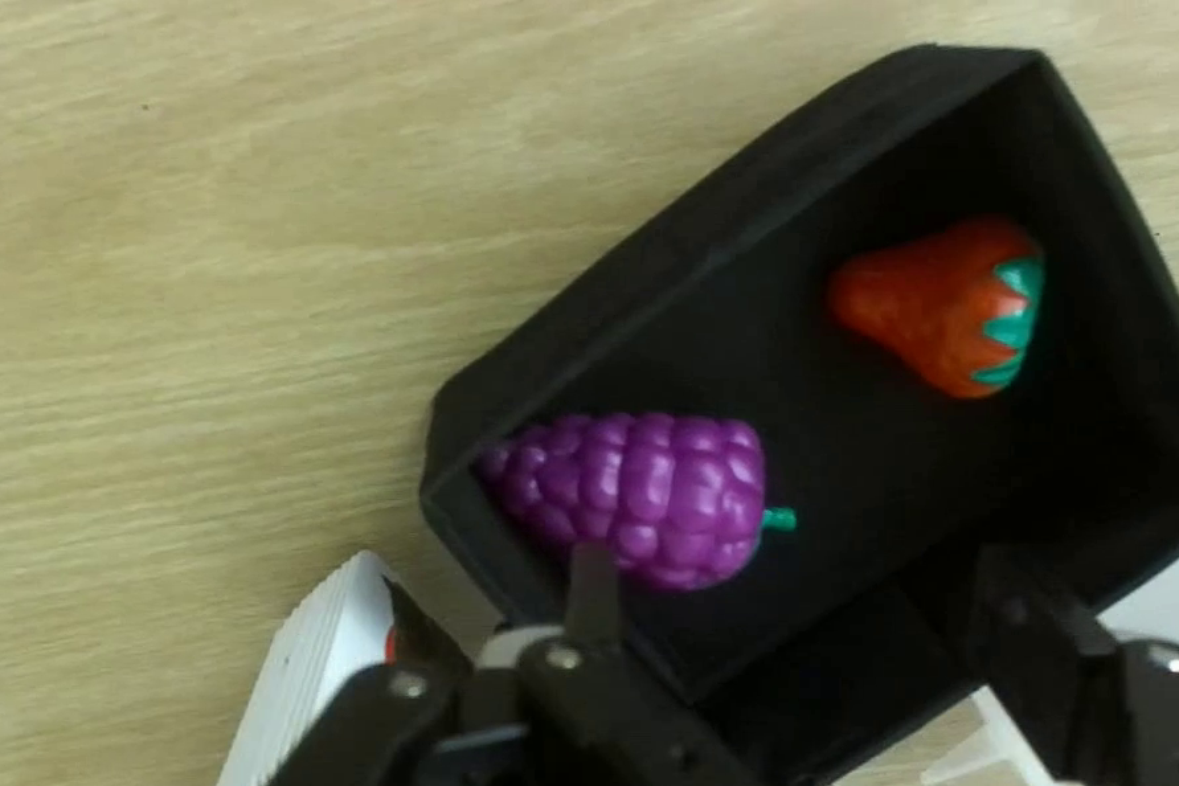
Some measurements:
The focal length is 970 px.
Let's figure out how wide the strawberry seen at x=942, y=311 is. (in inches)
1.6 in

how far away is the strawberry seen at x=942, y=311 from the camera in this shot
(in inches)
9.3 in

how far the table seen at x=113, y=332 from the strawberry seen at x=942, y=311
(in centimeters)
21.4 cm

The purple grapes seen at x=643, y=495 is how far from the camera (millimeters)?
243 mm

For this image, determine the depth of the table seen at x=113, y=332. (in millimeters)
258 mm

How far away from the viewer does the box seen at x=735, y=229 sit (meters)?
0.209 m

